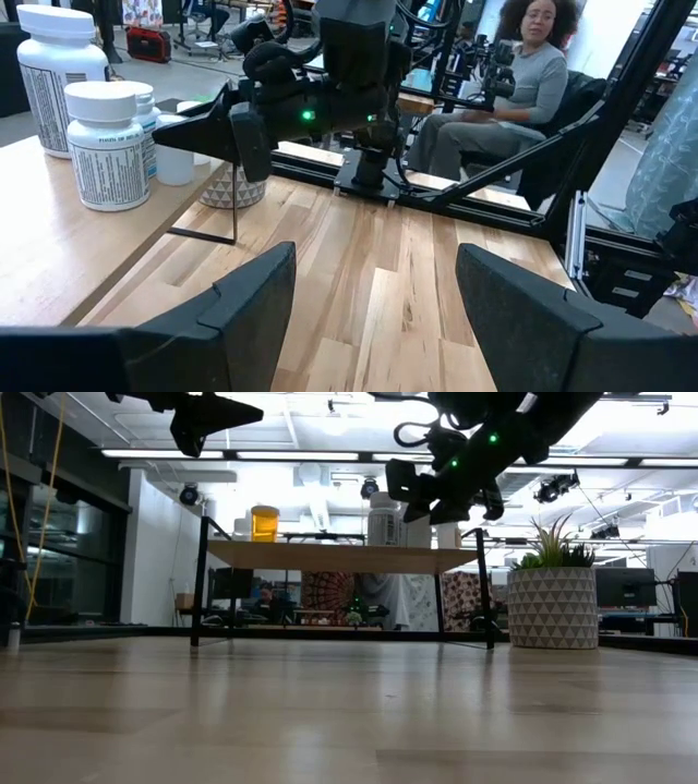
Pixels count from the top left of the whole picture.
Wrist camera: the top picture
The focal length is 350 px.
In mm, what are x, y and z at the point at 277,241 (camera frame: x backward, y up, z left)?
(-532, -63, 111)

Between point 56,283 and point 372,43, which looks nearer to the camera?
point 56,283

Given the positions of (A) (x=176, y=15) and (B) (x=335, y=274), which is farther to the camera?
(A) (x=176, y=15)

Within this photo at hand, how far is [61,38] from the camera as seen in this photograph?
29.9 centimetres

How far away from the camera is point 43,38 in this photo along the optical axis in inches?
11.64

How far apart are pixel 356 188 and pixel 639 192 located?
289.2 cm

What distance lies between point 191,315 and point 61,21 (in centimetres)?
36.0

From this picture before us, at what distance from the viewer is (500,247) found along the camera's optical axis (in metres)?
0.63

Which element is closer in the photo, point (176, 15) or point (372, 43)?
point (372, 43)

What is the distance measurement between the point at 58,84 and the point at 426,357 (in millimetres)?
451

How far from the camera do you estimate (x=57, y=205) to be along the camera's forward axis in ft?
0.93

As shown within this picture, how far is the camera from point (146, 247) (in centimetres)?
26.9

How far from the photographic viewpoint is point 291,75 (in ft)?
1.00

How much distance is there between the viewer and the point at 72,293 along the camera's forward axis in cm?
21.6

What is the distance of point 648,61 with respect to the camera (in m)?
0.51

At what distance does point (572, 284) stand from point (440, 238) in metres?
0.22

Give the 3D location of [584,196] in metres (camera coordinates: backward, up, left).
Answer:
(-0.623, 0.005, -0.416)
